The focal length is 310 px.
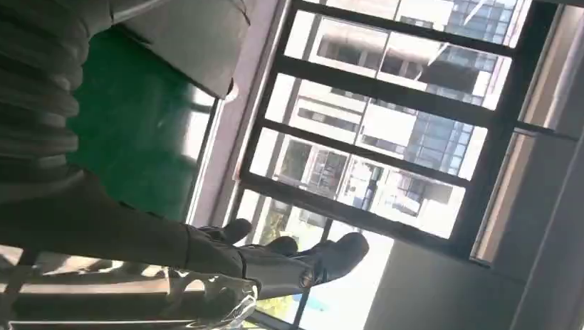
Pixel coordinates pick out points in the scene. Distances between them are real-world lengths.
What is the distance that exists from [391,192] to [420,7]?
1.717 meters

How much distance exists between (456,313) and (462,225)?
70.6cm

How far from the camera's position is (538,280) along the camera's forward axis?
213.0 centimetres

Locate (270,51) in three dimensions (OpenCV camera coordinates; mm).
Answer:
(-194, -1049, 2838)

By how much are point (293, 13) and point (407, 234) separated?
2.345m

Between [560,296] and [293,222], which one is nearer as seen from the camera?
[560,296]

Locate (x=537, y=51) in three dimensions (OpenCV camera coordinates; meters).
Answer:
(2.004, -0.929, 2.518)

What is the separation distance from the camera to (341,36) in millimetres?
2955

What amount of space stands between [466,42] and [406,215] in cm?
159.9

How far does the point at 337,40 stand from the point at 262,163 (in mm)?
1382

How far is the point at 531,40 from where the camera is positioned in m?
2.528

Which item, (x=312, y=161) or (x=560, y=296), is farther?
(x=312, y=161)

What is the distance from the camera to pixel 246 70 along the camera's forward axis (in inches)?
105.98

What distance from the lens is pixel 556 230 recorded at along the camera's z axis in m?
2.132

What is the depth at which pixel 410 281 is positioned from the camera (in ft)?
8.400

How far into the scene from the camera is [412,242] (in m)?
2.600

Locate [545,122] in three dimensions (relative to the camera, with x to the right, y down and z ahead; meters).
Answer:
(2.035, -0.340, 2.471)

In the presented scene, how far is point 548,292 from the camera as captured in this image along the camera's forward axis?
82.89 inches

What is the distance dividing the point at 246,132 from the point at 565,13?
2.788 m

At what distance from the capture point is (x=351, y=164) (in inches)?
112.41
